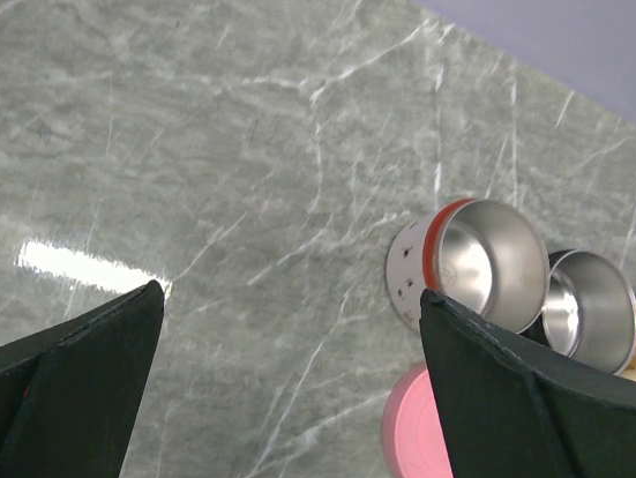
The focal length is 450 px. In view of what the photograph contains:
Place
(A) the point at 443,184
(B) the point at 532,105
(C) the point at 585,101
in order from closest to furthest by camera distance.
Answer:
1. (A) the point at 443,184
2. (B) the point at 532,105
3. (C) the point at 585,101

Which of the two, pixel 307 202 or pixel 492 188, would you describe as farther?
pixel 492 188

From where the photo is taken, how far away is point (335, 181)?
406 millimetres

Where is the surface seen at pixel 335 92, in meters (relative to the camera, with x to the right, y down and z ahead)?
(0.016, -0.136, 0.422)

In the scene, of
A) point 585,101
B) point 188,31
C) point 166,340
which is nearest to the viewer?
point 166,340

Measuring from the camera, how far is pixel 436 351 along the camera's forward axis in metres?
0.13

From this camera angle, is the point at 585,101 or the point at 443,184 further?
the point at 585,101

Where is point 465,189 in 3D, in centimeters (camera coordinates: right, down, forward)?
(14.9, -4.9, 45.9)

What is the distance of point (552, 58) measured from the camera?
51.7 centimetres

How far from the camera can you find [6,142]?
31.3cm

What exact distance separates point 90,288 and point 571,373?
31.5 cm

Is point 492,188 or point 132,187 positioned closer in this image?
point 132,187

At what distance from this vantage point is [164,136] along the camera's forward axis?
14.01 inches

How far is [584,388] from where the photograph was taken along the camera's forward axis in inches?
2.79

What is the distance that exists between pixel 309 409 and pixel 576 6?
462 mm

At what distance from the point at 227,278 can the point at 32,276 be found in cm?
13.6

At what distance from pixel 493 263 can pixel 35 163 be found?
0.38 meters

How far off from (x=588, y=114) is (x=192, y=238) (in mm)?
493

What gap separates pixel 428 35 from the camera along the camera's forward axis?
0.48 metres

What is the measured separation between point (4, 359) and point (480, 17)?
0.54m

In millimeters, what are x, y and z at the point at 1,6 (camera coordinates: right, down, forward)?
(-235, -173, 328)

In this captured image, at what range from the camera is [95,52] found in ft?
1.14

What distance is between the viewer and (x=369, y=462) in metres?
0.37
